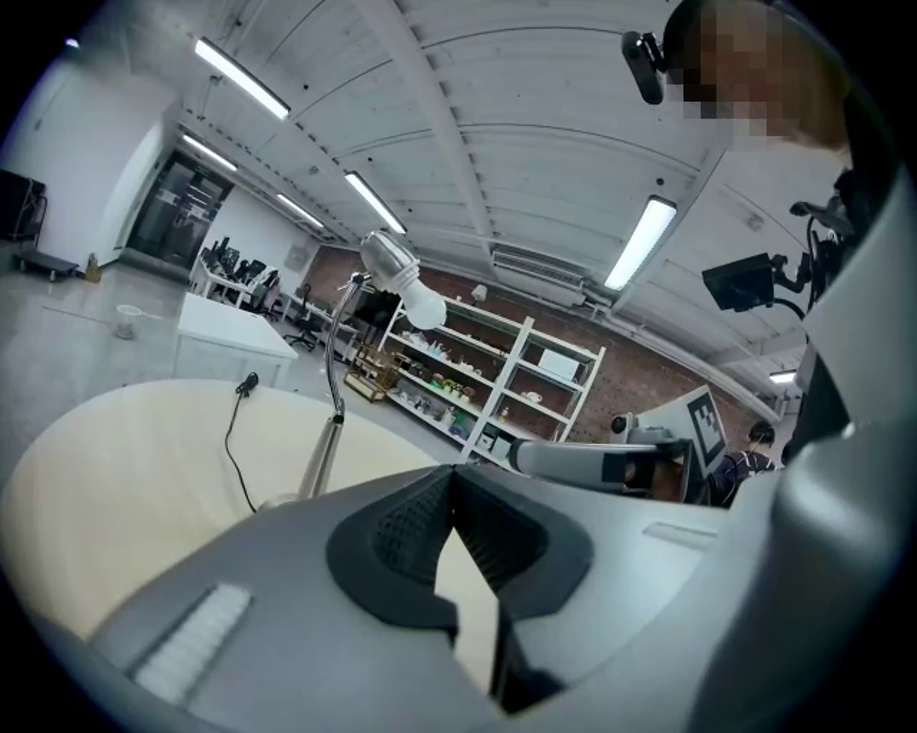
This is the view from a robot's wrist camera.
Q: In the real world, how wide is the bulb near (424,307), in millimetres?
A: around 45 mm
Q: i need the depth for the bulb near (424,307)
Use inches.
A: around 9.8 in
